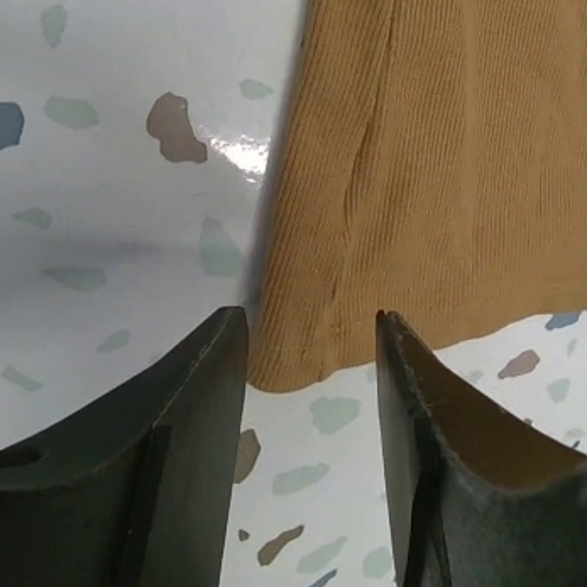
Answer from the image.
Along the approach axis only, how far from the fingertips to the tan cloth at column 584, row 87?
Answer: Around 0.093 m to go.
Would the gripper have to move left or right to meet the tan cloth?
Answer: That's right.
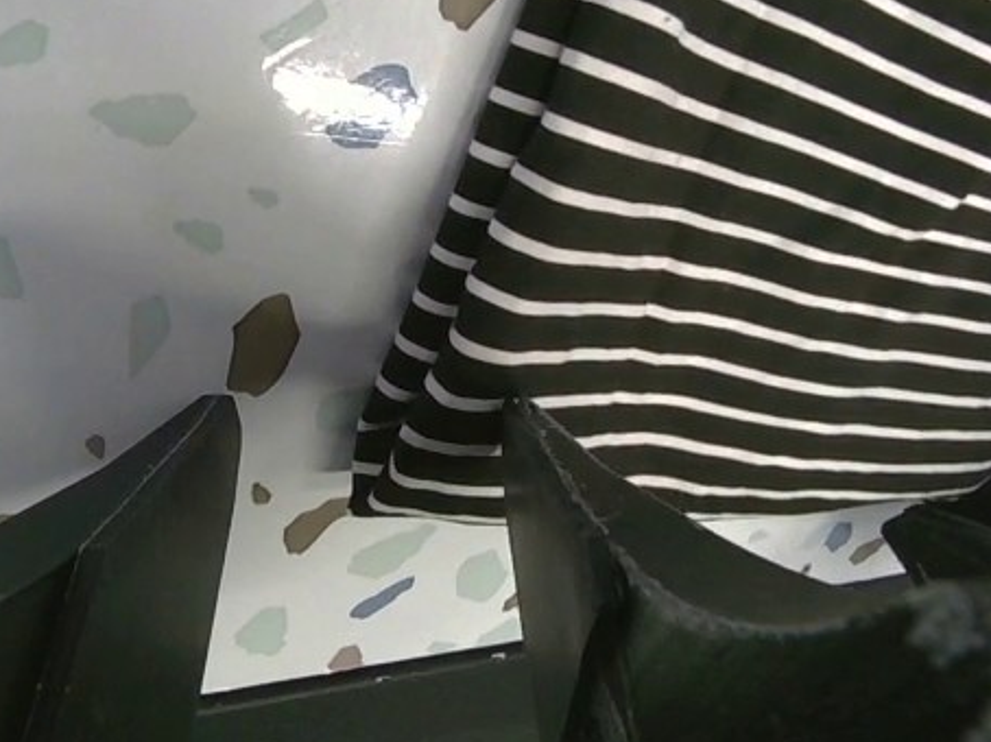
Along the approach axis only, how far from the fingertips to the striped cloth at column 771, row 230?
Answer: Around 0.040 m to go.
Would the gripper have to move left or right to meet the striped cloth?
Answer: That's right.
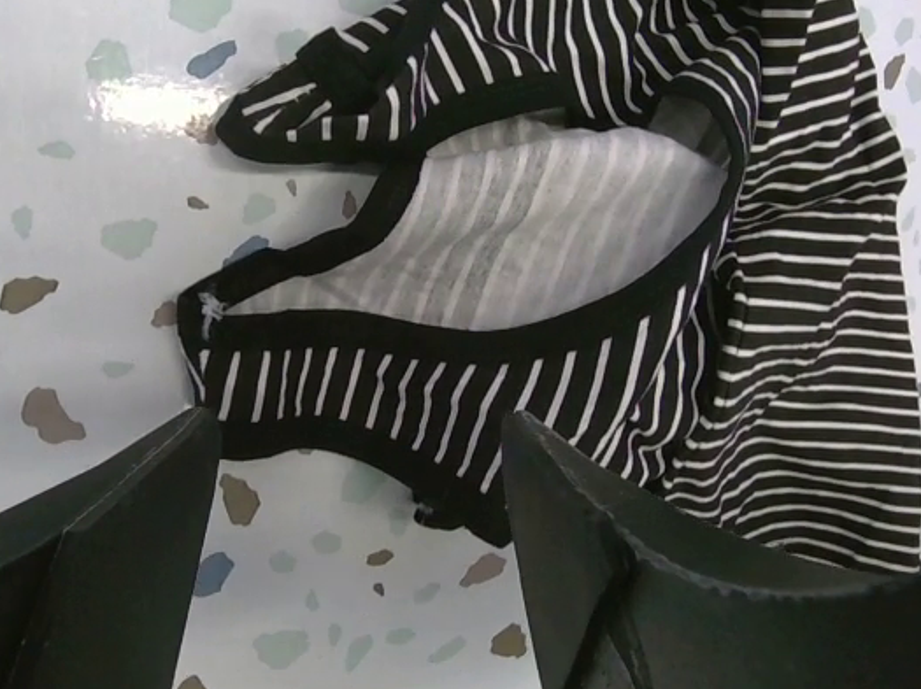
Along the approach axis only, how far from the fingertips to the striped cloth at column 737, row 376?
Answer: Around 0.069 m to go.
Would the gripper have to move left or right to meet the striped cloth?
Answer: That's right.
